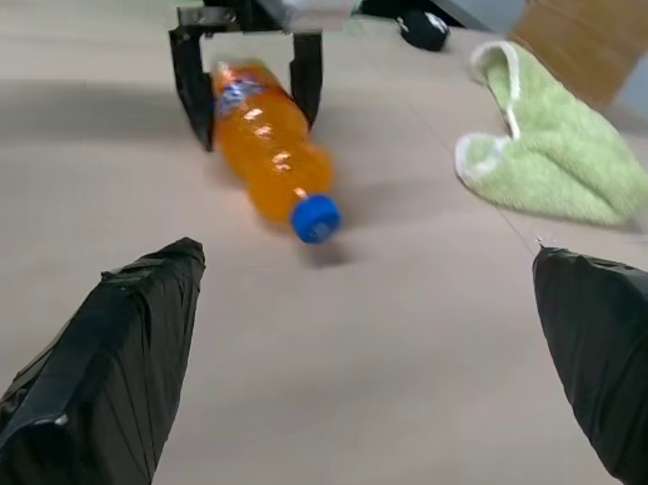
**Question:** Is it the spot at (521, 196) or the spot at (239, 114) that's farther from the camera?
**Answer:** spot at (521, 196)

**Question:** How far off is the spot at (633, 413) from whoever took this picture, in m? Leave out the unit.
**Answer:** 0.069

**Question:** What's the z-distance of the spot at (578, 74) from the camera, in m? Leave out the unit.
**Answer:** 0.527

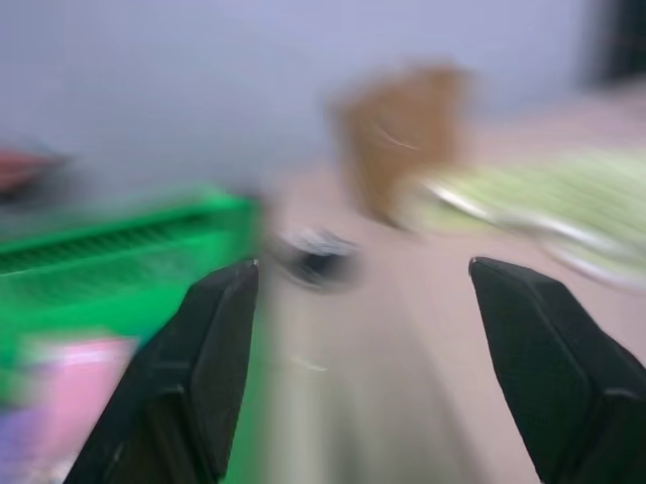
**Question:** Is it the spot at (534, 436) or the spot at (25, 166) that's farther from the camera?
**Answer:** spot at (25, 166)

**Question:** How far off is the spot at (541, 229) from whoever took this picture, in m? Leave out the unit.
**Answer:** 0.348

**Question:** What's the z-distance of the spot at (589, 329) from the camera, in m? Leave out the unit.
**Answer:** 0.065

